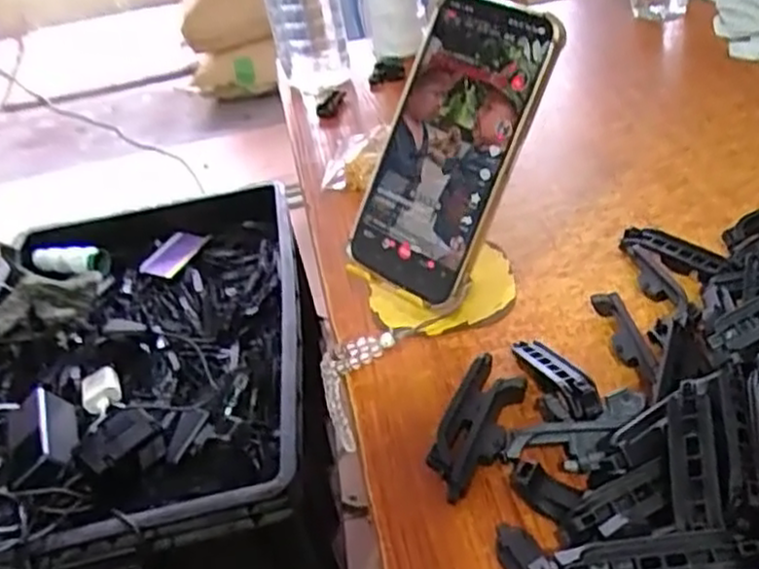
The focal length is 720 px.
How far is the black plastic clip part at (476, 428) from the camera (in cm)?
36.3
